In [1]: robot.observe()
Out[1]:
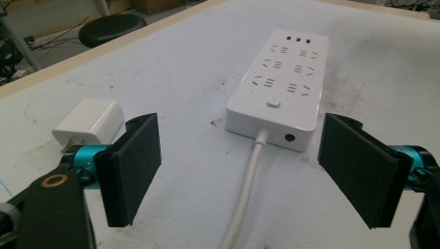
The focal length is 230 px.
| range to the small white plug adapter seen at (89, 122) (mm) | 213 |
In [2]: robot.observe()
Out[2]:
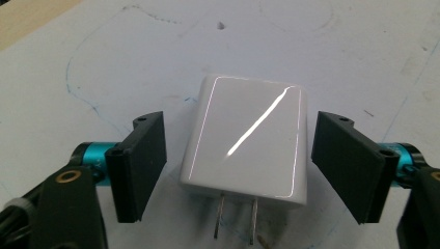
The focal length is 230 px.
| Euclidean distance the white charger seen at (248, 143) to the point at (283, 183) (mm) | 19 |
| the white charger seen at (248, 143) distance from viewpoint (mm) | 85 |
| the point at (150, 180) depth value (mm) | 80 |
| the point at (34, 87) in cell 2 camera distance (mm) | 130 |
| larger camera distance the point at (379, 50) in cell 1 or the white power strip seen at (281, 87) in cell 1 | point at (379, 50) in cell 1 |
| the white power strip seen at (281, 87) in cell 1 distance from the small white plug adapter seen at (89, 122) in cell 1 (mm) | 196 |
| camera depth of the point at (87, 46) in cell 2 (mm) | 143 |
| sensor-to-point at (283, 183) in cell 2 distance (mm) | 79 |
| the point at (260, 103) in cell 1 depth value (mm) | 226 |
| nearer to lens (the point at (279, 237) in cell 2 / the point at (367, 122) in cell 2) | point at (279, 237) in cell 2 |
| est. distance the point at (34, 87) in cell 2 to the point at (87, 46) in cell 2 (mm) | 39 |
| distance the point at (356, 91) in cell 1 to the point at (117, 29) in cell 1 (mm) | 1064 |
